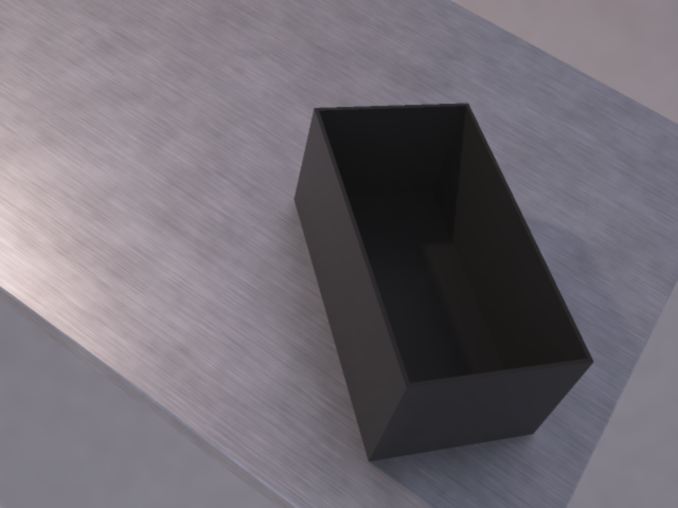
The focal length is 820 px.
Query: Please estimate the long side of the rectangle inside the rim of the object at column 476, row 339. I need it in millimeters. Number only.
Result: 346
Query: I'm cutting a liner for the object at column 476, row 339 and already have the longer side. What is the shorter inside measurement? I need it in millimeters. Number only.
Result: 181
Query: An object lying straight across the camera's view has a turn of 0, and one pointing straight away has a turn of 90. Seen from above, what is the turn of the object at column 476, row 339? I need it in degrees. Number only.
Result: 76
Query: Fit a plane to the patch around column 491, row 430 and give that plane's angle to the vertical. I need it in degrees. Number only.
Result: 0
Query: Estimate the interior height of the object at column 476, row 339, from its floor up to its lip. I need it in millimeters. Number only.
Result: 150
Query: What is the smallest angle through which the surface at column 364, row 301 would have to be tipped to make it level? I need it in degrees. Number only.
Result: 90
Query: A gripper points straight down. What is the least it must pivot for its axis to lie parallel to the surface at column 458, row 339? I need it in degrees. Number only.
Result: 90
